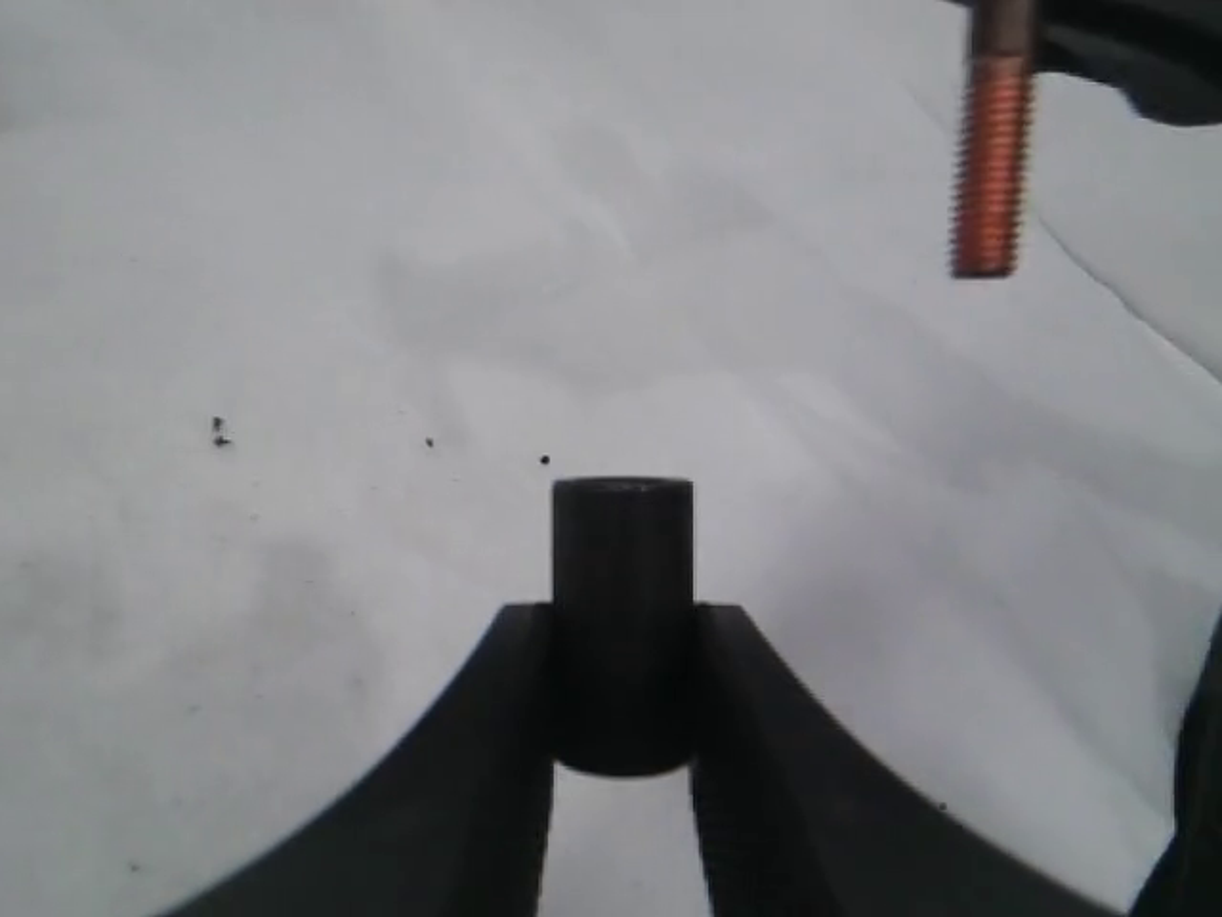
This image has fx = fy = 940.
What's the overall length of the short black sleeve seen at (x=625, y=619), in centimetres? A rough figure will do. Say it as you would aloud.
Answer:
three centimetres
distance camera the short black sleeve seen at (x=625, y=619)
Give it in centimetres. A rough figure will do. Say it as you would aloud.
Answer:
eleven centimetres
